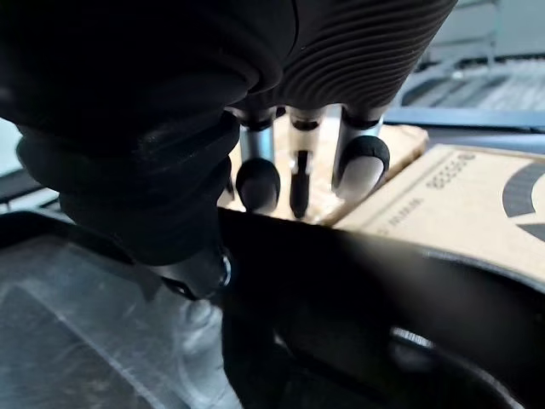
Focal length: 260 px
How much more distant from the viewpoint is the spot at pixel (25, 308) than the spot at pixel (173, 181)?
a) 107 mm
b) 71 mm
b
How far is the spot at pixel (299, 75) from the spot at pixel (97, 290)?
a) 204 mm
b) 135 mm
b
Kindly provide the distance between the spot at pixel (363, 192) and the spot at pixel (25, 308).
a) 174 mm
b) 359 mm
a
